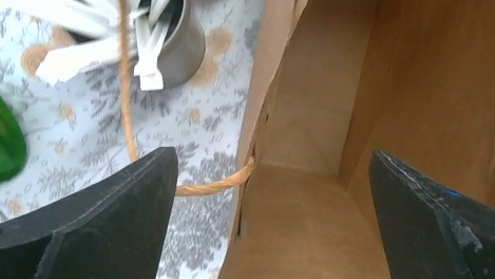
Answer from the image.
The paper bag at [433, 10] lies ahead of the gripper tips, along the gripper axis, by 0.18 meters.
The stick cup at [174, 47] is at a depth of 0.35 meters.
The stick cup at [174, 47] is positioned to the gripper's left.
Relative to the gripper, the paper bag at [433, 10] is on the right.
